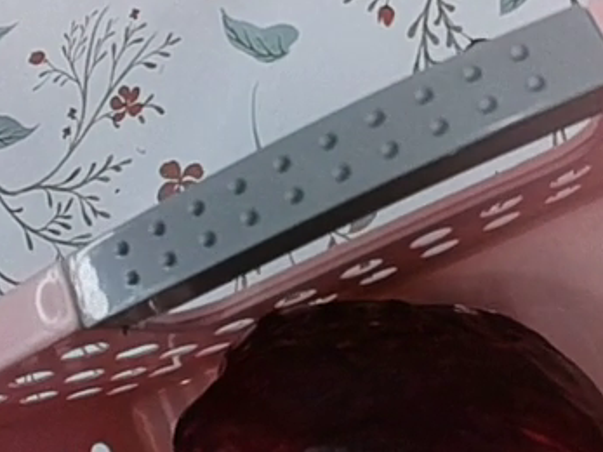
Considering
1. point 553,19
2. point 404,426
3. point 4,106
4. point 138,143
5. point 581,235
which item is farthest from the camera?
point 4,106

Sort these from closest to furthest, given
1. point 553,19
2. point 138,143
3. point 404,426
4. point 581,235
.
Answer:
point 553,19
point 404,426
point 581,235
point 138,143

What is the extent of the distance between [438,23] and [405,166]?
4.08 inches

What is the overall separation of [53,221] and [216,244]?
13.4 cm

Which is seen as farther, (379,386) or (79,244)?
(79,244)

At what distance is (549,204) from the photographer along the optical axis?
0.122 metres

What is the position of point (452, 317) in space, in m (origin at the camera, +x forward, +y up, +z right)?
(0.106, -0.017, 0.028)

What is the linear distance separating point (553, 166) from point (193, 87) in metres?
0.116

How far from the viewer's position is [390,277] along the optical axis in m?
0.133

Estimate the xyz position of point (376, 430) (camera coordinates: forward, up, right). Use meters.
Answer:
(0.086, -0.031, 0.011)

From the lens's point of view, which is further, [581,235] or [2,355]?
[581,235]

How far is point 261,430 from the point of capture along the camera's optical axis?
9.6 centimetres

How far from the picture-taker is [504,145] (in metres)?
0.069

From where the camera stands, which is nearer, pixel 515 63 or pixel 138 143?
pixel 515 63

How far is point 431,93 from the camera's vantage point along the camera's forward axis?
0.221ft

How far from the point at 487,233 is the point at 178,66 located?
10.9 centimetres

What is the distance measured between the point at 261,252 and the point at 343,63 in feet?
0.330

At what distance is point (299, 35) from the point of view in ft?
0.549

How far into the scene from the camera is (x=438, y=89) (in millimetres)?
67

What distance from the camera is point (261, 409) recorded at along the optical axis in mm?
98

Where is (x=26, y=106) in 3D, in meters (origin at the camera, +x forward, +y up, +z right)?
(0.198, 0.043, -0.100)

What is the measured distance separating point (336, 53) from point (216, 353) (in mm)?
88

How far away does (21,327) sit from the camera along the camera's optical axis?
84mm
